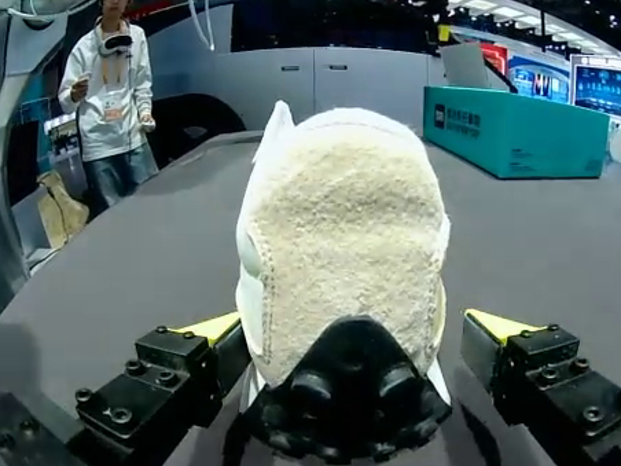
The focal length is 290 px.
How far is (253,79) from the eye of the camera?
2251 mm

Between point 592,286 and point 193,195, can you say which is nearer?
point 592,286

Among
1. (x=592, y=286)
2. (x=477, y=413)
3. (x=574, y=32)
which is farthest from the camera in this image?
(x=574, y=32)

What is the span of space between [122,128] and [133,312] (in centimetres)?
138.9

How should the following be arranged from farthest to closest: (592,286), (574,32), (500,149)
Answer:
1. (574,32)
2. (500,149)
3. (592,286)

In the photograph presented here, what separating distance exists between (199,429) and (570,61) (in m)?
6.880

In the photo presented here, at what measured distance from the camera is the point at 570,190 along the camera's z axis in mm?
321

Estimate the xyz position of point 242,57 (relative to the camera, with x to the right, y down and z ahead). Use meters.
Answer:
(-0.653, -1.503, 2.171)

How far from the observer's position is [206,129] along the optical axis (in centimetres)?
241.6

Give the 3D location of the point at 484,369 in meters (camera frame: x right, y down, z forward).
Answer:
(0.061, 0.052, 0.084)

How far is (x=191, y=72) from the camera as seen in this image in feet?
7.245

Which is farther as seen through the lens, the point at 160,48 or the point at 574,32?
the point at 574,32

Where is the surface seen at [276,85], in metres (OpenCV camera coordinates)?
(-0.328, -1.252, 2.283)

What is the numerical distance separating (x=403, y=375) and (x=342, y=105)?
258.7 centimetres

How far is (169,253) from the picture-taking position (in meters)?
0.254

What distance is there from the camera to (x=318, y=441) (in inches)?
2.69

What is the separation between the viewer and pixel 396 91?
230.6cm

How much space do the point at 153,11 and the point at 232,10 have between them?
3.462 feet

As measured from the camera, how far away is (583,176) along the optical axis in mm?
365

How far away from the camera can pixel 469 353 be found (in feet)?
0.332

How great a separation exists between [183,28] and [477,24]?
4.727m

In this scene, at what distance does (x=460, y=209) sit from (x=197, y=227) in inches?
11.43

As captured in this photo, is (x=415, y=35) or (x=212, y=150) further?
(x=415, y=35)
